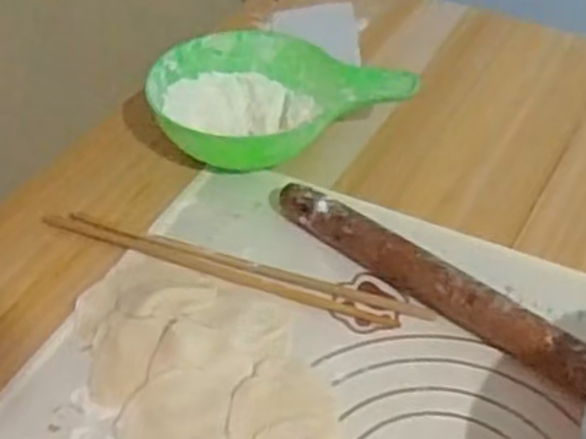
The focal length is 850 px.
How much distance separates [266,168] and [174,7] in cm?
58.1

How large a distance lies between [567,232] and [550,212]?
0.02m

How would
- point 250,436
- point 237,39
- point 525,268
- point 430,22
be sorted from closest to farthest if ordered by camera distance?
point 250,436 → point 525,268 → point 237,39 → point 430,22

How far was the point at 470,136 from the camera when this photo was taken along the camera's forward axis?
2.238ft

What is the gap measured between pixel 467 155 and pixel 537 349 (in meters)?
0.21

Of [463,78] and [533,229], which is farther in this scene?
[463,78]

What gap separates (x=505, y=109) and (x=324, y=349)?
0.30 m

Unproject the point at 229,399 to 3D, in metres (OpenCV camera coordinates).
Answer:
(-0.037, 0.106, 0.498)

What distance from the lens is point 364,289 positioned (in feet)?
1.86

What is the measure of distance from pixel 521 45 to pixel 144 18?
1.749 ft

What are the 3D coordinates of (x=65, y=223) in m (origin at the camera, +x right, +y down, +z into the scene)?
(-0.165, 0.003, 0.618)

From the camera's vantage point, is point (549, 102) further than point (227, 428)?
Yes

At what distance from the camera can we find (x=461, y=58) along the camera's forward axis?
0.75m

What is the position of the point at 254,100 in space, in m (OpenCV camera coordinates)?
(-0.032, -0.099, 0.704)

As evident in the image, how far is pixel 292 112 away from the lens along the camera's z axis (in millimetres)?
688

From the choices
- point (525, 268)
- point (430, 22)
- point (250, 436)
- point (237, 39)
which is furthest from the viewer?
point (430, 22)

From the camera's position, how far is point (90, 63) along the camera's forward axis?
1.03 m

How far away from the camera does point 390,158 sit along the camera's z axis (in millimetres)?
661

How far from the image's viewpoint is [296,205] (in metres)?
0.60

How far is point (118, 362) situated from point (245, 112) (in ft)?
0.85

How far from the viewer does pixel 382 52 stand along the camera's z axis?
2.527ft

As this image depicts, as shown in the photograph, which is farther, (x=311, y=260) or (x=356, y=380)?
(x=311, y=260)

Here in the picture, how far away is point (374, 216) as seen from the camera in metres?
0.58
